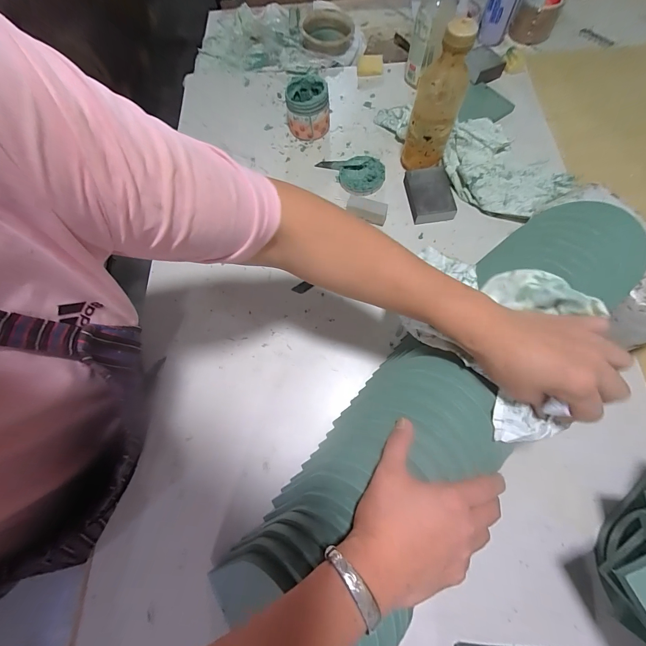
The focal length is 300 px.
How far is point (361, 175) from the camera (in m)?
0.552
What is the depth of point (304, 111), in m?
0.555
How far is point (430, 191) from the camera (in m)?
0.518
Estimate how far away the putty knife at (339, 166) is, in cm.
57.7
